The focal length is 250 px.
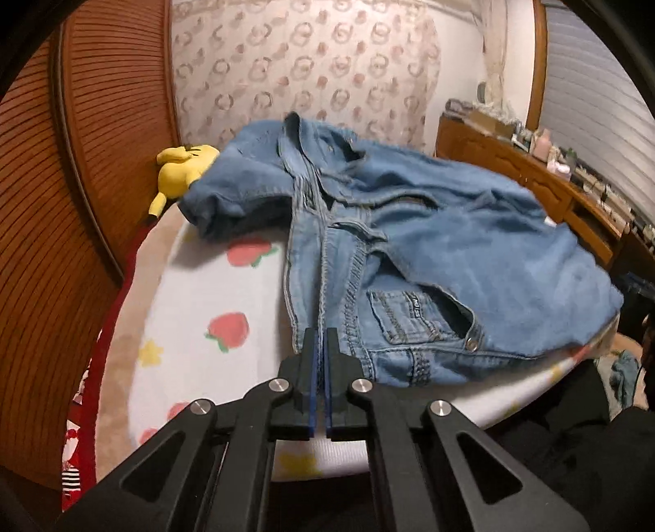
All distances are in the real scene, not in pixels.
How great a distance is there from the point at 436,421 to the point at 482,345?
0.12m

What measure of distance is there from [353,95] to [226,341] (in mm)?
2112

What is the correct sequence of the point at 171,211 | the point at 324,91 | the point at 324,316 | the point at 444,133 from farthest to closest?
the point at 444,133 > the point at 324,91 > the point at 171,211 > the point at 324,316

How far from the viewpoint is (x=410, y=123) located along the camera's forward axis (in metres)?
1.79

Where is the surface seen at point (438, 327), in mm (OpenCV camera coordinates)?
(83, 36, 165)

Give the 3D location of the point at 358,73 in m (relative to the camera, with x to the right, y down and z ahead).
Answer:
(0.289, -1.592, 1.503)

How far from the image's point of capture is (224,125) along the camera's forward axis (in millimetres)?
1661

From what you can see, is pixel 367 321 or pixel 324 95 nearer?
pixel 367 321

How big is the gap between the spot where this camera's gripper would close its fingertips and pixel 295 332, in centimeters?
2.8

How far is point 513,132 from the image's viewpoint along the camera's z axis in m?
1.25

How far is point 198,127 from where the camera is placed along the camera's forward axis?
5.329ft

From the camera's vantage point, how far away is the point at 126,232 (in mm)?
630

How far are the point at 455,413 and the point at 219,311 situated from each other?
17.1cm

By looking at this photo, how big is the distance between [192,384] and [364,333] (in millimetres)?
119

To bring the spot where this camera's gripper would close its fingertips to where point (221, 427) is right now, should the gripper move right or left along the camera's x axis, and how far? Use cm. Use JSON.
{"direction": "left", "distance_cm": 3.0}

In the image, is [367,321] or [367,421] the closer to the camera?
[367,421]

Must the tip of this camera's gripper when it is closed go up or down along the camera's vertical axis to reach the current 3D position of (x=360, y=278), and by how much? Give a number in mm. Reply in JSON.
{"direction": "up", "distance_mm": 33}

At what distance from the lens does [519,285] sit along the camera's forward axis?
200mm

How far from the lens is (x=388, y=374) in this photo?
0.15 metres

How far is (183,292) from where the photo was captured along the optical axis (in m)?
0.20

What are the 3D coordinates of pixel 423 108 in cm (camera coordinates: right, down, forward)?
(86.6, -143.4, 169.7)

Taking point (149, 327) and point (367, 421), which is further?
point (149, 327)

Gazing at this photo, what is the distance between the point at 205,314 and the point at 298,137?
0.29 meters

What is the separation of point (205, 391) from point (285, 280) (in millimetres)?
96

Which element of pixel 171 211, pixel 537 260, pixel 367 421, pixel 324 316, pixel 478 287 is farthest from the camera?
pixel 171 211

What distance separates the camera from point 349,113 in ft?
5.69

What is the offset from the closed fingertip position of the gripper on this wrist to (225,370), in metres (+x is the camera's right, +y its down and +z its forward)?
(-0.062, 0.026, 0.018)
